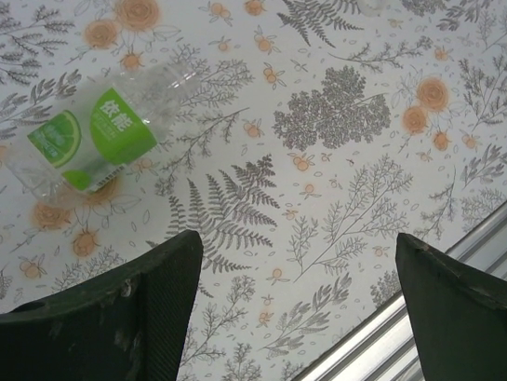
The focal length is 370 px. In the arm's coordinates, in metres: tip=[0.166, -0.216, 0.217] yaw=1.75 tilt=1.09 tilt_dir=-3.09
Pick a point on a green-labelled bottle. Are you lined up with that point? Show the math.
Green-labelled bottle: pixel (93, 138)
Going straight down, the gripper lands at: (248, 255)
Offset right in the picture: about -0.127 m
Offset up in the picture: about 0.086 m
Picture right, in the arm's axes = (cos(yaw), sin(yaw)) = (cos(1.75), sin(1.75)) = (-0.178, 0.984)
Picture up, in the arm's axes = (-sin(yaw), cos(yaw)) = (-0.984, -0.178)
Move = offset right * picture right + offset up * picture up = -0.127 * (-0.178, 0.984) + 0.086 * (-0.984, -0.178) = (-0.062, -0.140) m
Target = tip + move = (0.166, -0.216) + (-0.062, -0.140) = (0.104, -0.356) m
Distance to move = sqrt((-0.062)^2 + (-0.140)^2) = 0.153 m
Lined up (within 0.02 m)? 0.153 >= 0.02, so no
